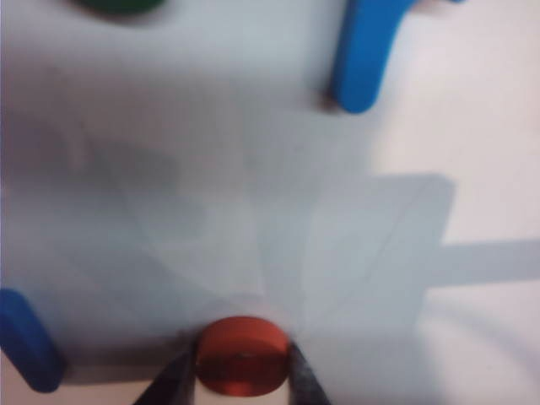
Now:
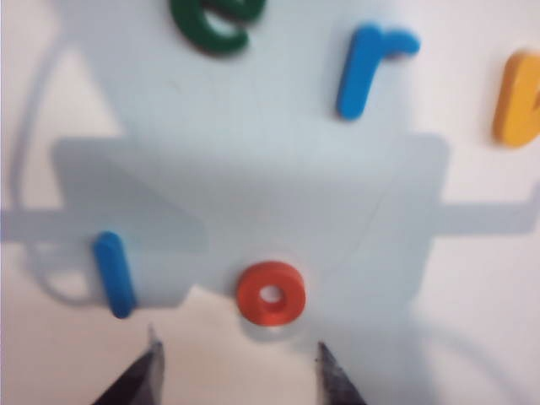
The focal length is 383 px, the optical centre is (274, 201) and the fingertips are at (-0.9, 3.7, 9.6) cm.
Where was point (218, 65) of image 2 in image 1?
[128, 31]
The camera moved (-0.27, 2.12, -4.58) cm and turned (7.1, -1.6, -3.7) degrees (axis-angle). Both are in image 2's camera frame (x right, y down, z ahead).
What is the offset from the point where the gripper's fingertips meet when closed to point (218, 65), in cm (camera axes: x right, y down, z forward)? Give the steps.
Match in image 1: (128, 31)
Lens distortion: small
Corrected for the turn = (128, 31) rotated by (-7.1, 1.6, 3.7) degrees = (156, 78)
Parallax in x = 156 - 218 = -62 px
Pixels from centre = 156 - 274 = -118 px
Depth = (focal length * move right - pixels from centre * move ahead) / parallax = (383 * (-0.27) - (-118) * (-4.58)) / (-62) = (-103.41 - 540.44) / (-62) = -643.85 / (-62) = 10.4 cm
Right of the camera = (x - centre x) * depth / focal length = (218 - 274) * 10.4 / 383 = -1.5 cm
Down from the camera = (y - centre y) * depth / focal length = (65 - 201) * 10.4 / 383 = -3.7 cm
Offset = (right, down, depth) - fingertips = (-1.5, -3.7, 10.4) - (-0.9, 3.7, 9.6) = (-0.6, -7.4, 0.8) cm
Between the fingers? no
